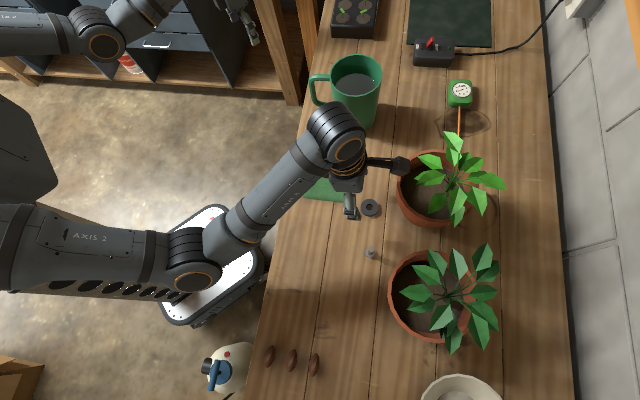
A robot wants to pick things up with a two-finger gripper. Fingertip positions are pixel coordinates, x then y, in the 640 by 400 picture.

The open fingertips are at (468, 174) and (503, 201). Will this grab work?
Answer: Yes

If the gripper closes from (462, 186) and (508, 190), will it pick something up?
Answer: No

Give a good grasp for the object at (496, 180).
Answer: [[467, 183], [504, 191]]

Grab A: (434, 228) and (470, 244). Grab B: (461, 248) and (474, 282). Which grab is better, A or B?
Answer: B

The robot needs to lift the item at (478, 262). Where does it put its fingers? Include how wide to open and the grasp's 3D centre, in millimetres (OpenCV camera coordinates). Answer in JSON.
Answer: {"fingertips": [[450, 265], [501, 247]], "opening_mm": 83, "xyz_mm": [239, 87, 485]}

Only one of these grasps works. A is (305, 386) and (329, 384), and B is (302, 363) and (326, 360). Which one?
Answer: B

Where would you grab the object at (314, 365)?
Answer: [[304, 365], [325, 361]]

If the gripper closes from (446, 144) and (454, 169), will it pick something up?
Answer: No

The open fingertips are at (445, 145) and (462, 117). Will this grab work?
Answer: No

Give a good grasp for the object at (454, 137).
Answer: [[434, 147], [463, 148]]

